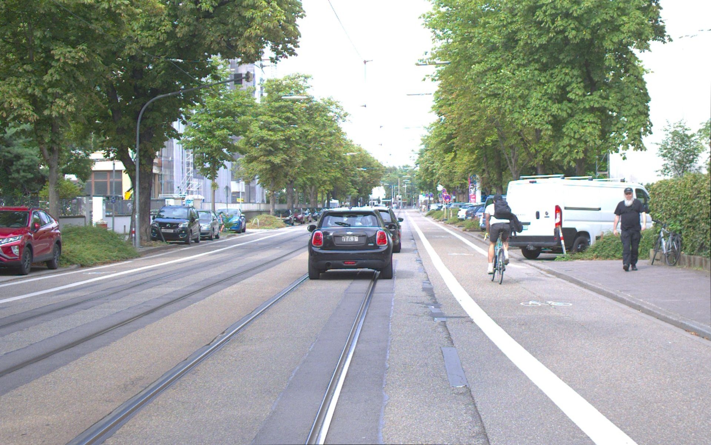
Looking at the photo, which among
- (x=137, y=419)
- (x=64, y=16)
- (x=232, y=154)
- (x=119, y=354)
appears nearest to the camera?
(x=137, y=419)

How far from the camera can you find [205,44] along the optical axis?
4621 cm

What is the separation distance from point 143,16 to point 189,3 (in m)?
6.40

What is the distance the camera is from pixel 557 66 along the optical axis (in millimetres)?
46247

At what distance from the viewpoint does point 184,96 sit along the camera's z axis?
160ft

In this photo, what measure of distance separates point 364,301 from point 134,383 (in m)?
9.09

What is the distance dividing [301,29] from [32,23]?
35.5 ft

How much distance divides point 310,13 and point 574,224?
50.6ft

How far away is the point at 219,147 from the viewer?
216 feet

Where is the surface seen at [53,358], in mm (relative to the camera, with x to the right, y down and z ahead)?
(-3031, 1408, 12853)

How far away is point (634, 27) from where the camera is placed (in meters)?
43.0

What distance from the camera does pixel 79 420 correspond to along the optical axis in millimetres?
9039

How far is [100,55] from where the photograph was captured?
3832 cm

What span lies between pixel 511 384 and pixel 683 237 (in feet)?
59.3

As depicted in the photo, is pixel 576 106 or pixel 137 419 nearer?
pixel 137 419

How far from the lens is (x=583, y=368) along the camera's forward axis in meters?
11.8

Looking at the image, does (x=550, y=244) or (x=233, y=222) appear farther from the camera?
(x=233, y=222)

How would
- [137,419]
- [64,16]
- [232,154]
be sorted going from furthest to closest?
[232,154] > [64,16] > [137,419]

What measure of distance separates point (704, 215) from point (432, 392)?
1766 cm

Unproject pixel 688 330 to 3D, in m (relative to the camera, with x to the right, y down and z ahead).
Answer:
(4.07, 1.36, 15.43)

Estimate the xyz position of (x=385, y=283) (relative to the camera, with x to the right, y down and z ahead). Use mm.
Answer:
(625, 1248, 24451)

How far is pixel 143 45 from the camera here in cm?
4367

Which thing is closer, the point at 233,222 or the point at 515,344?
the point at 515,344
